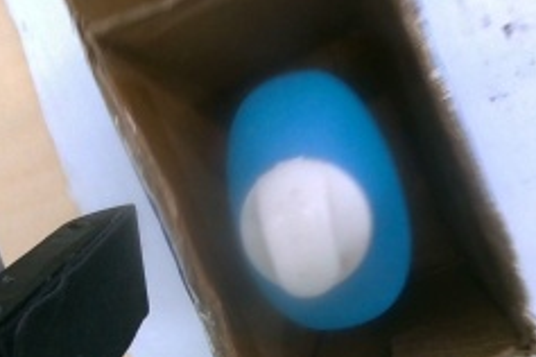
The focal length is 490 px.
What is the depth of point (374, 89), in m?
0.30
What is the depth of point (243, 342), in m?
0.17
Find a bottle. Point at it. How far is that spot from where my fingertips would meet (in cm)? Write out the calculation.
Where the fingertips would meet: at (358, 225), depth ≈ 11.4 cm
Bottle: at (320, 199), depth ≈ 12.4 cm
Forward = object depth − fingertip depth = 12.4 − 11.4 = 1.0 cm
Right of the fingertips ≈ -0.9 cm
Down from the fingertips ≈ -0.6 cm
Total distance = √(forward² + right² + down²) = √(1.0² + (-0.9)² + (-0.6)²) = 1.5 cm
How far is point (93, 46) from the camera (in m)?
0.16
